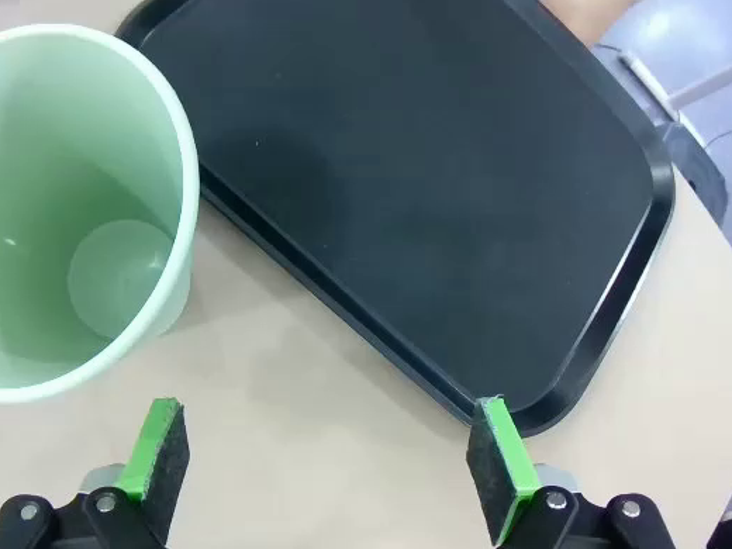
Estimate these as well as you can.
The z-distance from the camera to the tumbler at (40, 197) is 16.9 cm.
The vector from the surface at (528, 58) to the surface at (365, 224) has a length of 17.5 cm.
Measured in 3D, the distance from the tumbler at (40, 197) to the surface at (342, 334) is 16.4 cm.
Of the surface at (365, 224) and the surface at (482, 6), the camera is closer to the surface at (365, 224).
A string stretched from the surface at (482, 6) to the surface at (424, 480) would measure 31.1 cm.
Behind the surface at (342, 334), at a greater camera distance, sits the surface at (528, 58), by 5.5 cm.
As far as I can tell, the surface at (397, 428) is 27.0 cm from the camera.
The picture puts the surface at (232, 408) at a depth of 24.8 cm.
